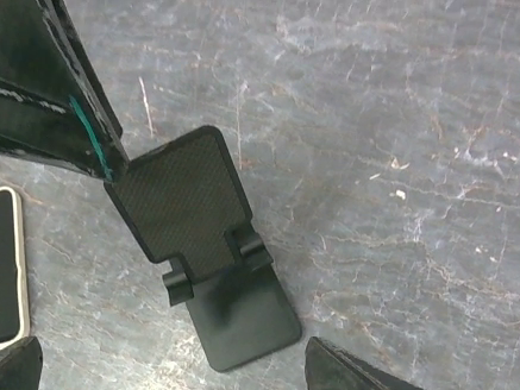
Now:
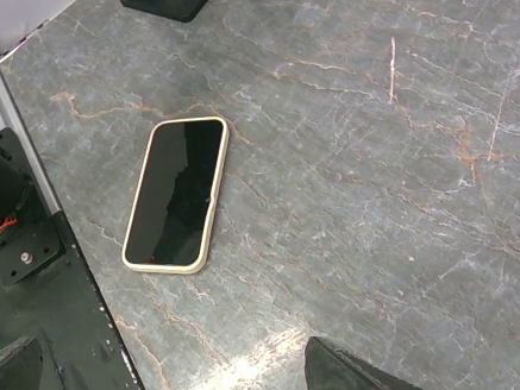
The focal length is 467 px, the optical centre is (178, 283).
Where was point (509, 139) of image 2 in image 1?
[251, 147]
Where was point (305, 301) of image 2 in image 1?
[126, 339]
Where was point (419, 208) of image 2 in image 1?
hidden
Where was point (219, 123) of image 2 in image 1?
[8, 192]
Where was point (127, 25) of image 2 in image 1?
out of view
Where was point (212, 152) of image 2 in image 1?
[8, 222]
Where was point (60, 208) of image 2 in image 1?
out of view
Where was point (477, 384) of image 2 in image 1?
[281, 367]
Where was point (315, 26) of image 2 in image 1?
hidden
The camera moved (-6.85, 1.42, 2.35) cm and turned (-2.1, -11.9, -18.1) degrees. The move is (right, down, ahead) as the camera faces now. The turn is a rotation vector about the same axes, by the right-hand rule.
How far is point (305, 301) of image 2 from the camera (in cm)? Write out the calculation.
In image 1: (126, 339)
Lens distortion: small
With the camera's turn undone = (126, 339) rotated by (2.1, 11.9, 18.1) degrees = (210, 318)
Parallax in x = 210 - 305 = -95 px
Pixels from centre = 210 - 178 = 32 px
Depth = (focal length · move right - pixels from centre · move ahead) / parallax = (467 · (-6.85) - 32 · 2.35) / (-95) = (-3198.95 - 75.2) / (-95) = -3274.15 / (-95) = 34.5 cm
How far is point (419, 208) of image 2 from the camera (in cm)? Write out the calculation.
In image 1: hidden, so can't triangulate
Depth by eye ≈ 33.8 cm
